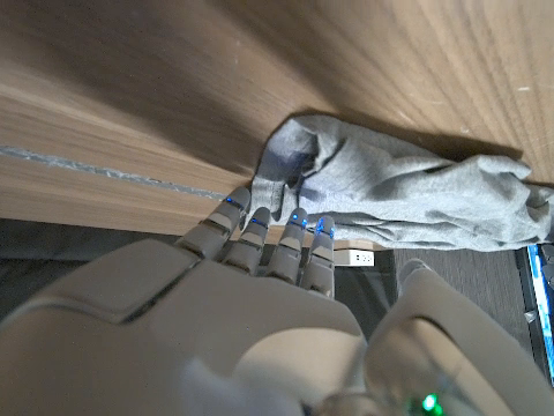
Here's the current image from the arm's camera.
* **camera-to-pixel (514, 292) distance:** 145 cm
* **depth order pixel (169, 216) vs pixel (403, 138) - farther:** Pixel (169, 216)
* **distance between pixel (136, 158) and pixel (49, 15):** 11 cm
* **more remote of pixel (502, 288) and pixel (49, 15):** Pixel (502, 288)
